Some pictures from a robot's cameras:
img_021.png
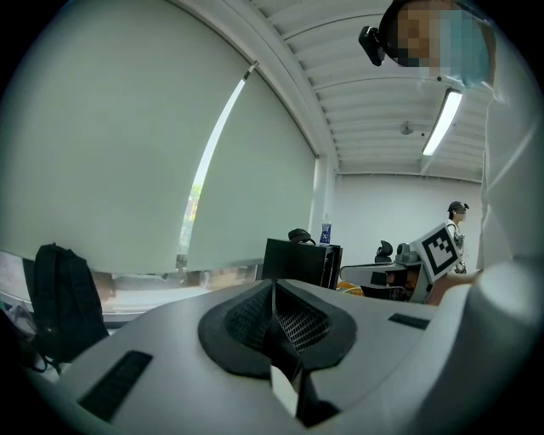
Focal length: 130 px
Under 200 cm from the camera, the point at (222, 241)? yes
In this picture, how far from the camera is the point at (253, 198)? The point at (253, 198) has a depth from the camera of 102 cm.
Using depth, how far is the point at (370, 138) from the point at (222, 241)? In the real scene, the point at (370, 138) and the point at (222, 241) are separated by 298 cm, point to point.
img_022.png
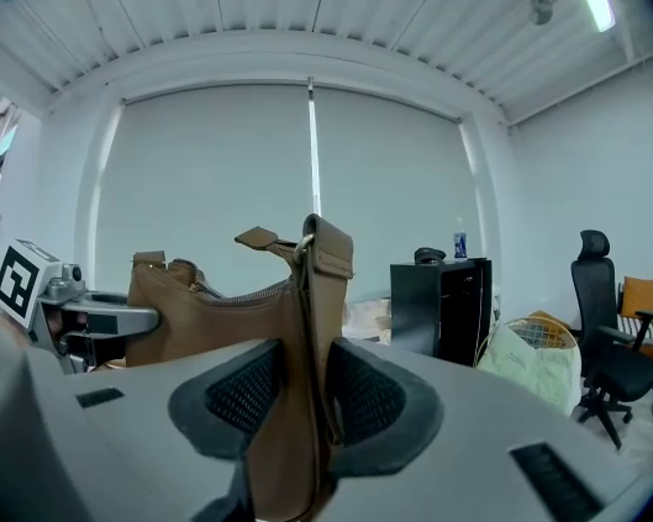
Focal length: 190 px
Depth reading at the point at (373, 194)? Looking through the camera, the point at (373, 194) is about 139 cm away.
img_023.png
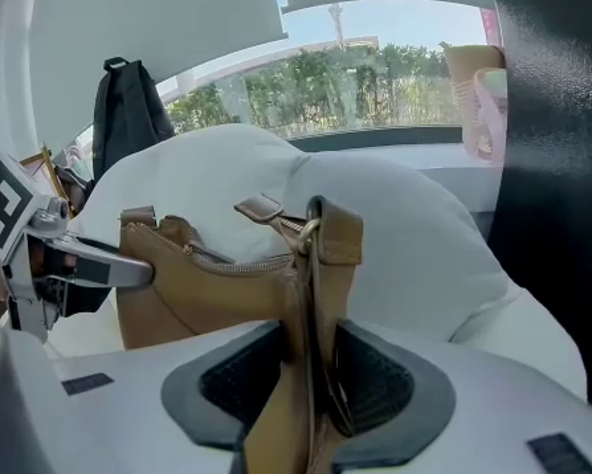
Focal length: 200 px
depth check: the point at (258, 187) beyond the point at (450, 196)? yes
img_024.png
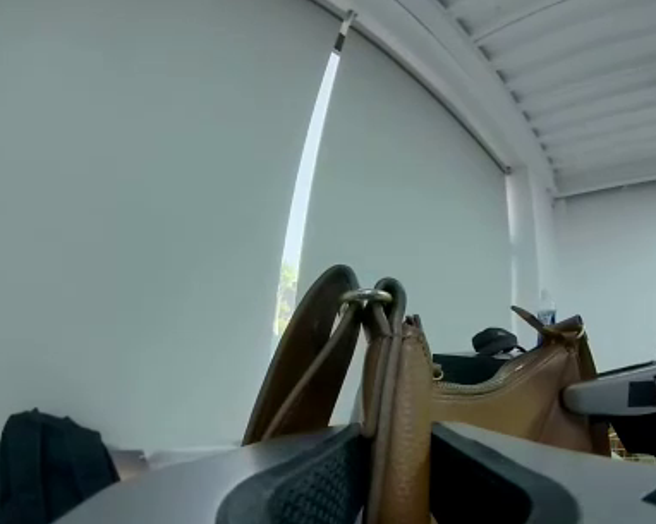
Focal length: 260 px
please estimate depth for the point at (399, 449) The distance between the lens and the point at (399, 449) is 8 cm.
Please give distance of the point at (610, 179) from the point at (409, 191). distance from the point at (610, 179) to the point at (409, 191) is roughly 291 cm
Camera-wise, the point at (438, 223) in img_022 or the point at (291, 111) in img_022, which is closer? Between the point at (438, 223) in img_022 and the point at (291, 111) in img_022, the one closer to the camera is the point at (291, 111) in img_022.
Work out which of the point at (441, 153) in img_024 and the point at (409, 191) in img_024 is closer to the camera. Between the point at (441, 153) in img_024 and the point at (409, 191) in img_024, the one more in the foreground is the point at (409, 191) in img_024.
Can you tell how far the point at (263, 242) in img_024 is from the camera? Along the camera's viewing axis, the point at (263, 242) in img_024 is 80 cm out.
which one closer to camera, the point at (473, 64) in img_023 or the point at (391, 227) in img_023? Looking at the point at (473, 64) in img_023 and the point at (391, 227) in img_023, the camera sits closer to the point at (391, 227) in img_023.
